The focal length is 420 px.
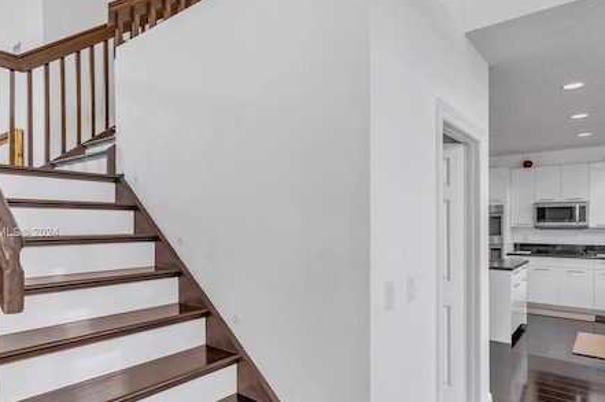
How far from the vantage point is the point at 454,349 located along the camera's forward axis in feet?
9.67

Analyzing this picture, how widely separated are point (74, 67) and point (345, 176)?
11.5ft

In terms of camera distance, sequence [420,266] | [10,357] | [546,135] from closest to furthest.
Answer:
1. [10,357]
2. [420,266]
3. [546,135]

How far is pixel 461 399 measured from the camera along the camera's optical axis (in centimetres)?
292

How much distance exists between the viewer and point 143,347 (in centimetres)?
199

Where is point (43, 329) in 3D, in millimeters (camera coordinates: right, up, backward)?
(-1160, -583, -1906)

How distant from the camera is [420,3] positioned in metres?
2.18

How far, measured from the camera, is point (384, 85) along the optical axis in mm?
1793

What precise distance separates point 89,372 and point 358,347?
1.17 meters

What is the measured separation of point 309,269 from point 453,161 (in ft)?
5.64

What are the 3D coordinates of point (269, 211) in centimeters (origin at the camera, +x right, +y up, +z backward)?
(-16, -6, -205)

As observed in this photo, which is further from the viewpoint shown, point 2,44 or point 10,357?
point 2,44

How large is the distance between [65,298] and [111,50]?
9.97 ft

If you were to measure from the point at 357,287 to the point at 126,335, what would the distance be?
110 cm

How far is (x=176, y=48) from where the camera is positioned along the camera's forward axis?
2.67 m

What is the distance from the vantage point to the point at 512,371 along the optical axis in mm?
3803

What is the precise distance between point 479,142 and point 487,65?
72cm

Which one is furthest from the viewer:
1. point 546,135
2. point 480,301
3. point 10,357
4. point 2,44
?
point 546,135

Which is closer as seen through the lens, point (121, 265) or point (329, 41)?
point (329, 41)

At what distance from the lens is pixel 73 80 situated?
4157 mm

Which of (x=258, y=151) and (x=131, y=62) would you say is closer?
(x=258, y=151)

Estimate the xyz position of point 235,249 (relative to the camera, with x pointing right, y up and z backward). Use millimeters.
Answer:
(-350, -258, -2221)

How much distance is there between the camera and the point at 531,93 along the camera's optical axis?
13.3ft
